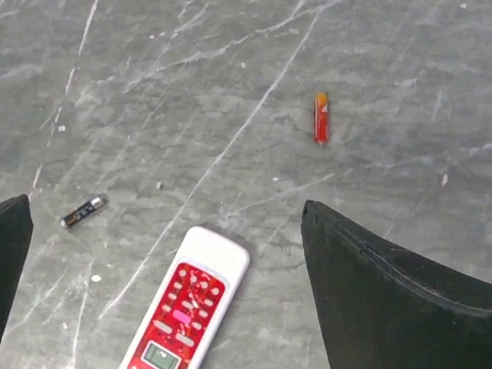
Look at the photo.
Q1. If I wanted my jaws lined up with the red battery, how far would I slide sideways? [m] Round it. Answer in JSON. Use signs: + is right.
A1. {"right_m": 0.12}

